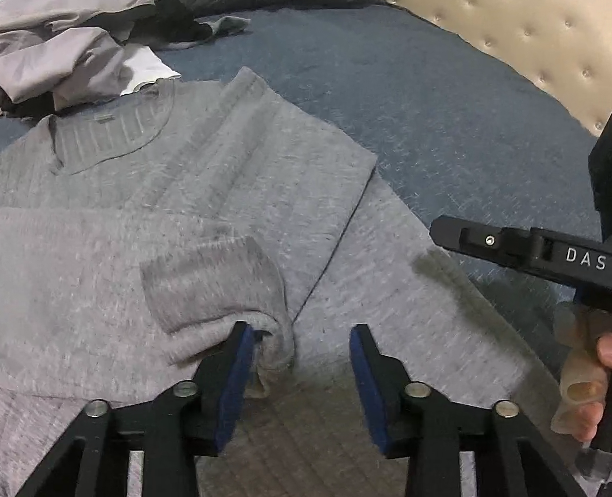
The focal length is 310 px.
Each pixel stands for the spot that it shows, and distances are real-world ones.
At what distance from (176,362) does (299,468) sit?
8.7 centimetres

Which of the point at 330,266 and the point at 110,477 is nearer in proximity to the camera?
the point at 110,477

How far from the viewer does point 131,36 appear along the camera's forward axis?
378 mm

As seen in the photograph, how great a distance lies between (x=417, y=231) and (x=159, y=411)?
8.62 inches

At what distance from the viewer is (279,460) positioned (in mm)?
137

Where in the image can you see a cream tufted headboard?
(525, 16)

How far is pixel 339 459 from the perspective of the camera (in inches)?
5.55

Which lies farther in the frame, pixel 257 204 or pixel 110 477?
pixel 257 204

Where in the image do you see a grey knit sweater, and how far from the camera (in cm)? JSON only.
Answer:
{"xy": [178, 188], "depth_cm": 22.1}

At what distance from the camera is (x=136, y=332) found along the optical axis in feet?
0.494

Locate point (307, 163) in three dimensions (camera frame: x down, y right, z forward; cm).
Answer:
(-7.2, 0.1, 25.9)

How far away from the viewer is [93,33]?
0.864 ft

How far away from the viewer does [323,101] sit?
35.6 centimetres

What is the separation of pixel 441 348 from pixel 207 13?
826 mm

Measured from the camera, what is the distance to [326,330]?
0.181 m

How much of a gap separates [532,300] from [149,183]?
343mm

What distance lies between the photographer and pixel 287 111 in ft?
0.979

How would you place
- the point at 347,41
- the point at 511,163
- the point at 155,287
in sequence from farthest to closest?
1. the point at 347,41
2. the point at 511,163
3. the point at 155,287

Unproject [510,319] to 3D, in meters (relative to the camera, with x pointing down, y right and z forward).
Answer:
(0.057, 0.164, 0.205)

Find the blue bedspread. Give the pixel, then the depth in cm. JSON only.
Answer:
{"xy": [424, 107], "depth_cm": 39.6}
